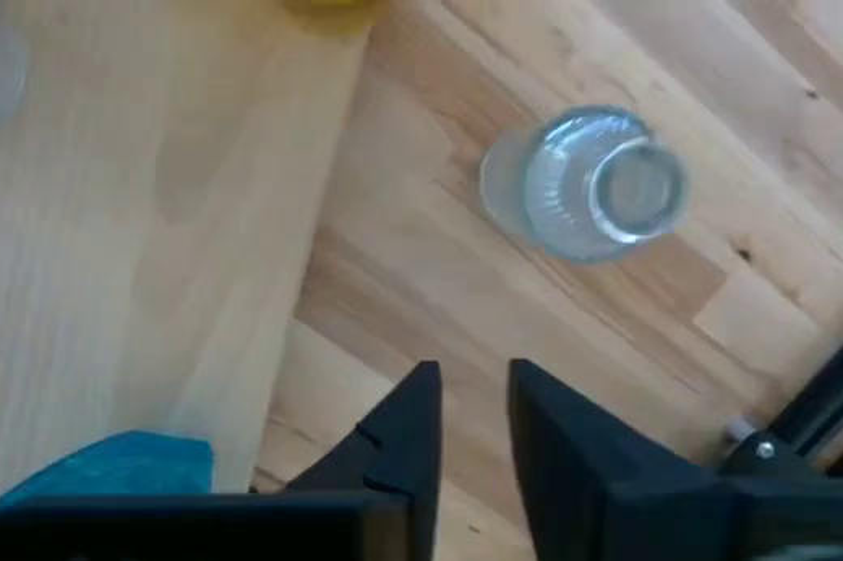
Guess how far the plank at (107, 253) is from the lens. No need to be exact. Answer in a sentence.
From the viewpoint of this photo, the plank at (107, 253) is 9 inches away.
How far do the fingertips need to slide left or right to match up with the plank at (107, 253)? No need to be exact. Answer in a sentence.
The arm's lateral step to align the jaws with the plank at (107, 253) is 6 inches to the left.
